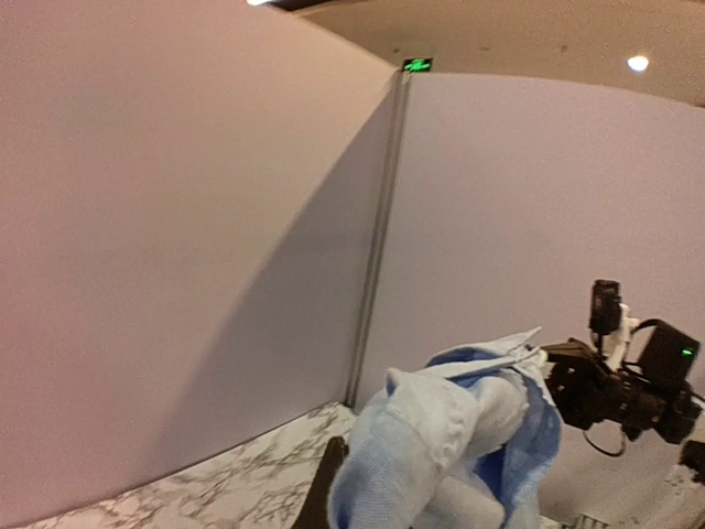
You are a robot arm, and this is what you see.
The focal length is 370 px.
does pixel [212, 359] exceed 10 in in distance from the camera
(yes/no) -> Yes.
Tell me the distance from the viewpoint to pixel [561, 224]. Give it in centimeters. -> 67.5 cm, roughly.
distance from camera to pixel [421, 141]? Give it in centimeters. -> Roughly 86.6 cm.
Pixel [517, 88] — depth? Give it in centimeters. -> That's 69.8 cm.
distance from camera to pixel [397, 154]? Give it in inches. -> 36.0 in from the camera.
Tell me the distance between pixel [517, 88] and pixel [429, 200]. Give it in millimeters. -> That's roughly 333 mm.
